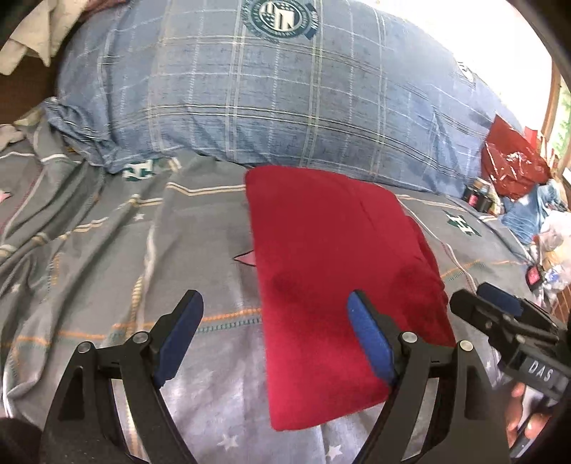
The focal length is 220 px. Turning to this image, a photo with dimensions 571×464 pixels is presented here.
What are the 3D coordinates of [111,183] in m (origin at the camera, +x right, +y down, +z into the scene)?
(-0.307, -0.093, 0.319)

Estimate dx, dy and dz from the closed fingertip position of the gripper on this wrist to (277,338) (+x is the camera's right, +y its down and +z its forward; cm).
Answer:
(0.2, 3.4, 0.1)

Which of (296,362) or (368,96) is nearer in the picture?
(296,362)

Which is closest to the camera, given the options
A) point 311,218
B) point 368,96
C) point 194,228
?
point 311,218

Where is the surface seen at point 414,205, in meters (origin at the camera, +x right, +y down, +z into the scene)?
(0.276, -0.055, 0.369)

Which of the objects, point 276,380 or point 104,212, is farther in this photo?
point 104,212

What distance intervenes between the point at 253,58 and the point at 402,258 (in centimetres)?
40.2

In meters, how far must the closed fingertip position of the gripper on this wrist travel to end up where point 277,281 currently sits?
0.024

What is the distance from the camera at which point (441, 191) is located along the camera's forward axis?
18.84 inches

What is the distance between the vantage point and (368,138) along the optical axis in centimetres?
39.9

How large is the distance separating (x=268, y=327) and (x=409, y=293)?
0.113 meters

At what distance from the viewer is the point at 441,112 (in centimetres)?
37.1

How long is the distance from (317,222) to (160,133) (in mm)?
335

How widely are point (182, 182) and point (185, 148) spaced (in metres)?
0.108

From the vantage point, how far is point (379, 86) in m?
0.353

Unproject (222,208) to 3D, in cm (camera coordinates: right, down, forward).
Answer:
(-7.0, -3.2, 28.2)

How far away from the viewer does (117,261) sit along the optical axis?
0.651 ft

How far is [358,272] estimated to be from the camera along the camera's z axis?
0.519ft

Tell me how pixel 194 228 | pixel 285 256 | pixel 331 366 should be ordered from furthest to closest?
pixel 194 228, pixel 285 256, pixel 331 366

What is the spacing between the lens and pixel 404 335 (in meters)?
0.067

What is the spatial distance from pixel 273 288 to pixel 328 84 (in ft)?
1.302

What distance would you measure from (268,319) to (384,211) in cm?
16.4

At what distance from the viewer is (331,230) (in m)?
0.184

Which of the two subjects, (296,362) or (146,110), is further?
(146,110)

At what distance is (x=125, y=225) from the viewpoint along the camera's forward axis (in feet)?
0.778

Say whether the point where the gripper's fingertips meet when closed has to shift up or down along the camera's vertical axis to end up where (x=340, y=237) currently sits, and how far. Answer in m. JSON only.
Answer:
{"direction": "up", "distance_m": 0.031}

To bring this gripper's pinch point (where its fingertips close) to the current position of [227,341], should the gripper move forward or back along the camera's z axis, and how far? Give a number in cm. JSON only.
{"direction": "forward", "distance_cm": 3.2}
